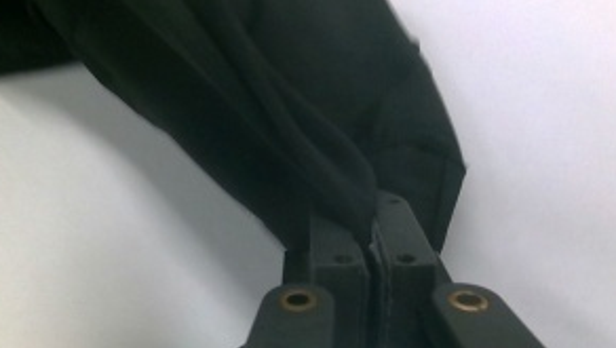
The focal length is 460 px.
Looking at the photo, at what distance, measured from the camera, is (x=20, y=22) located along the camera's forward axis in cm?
25.4

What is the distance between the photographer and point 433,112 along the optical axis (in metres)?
0.194

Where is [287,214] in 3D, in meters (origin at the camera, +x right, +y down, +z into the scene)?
(-0.006, 0.012, 0.130)

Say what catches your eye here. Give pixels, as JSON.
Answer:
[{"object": "bunched black cloth", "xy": [287, 83]}]

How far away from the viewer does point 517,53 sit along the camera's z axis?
0.238 metres

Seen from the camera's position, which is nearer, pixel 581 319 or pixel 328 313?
pixel 328 313

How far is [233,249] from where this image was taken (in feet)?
0.569

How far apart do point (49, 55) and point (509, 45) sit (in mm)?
247

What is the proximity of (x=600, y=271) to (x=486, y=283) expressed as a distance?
41 mm

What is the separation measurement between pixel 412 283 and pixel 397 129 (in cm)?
11.7

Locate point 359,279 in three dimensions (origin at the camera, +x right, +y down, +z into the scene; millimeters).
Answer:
(9, 18, 79)

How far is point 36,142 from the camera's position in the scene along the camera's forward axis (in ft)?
0.716

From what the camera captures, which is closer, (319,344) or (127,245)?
(319,344)

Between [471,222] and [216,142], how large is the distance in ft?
0.328

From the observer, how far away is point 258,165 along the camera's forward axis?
0.137 m

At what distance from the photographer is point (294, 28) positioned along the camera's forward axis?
0.745 ft

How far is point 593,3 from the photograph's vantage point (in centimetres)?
26.3

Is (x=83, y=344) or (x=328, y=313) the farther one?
(x=83, y=344)
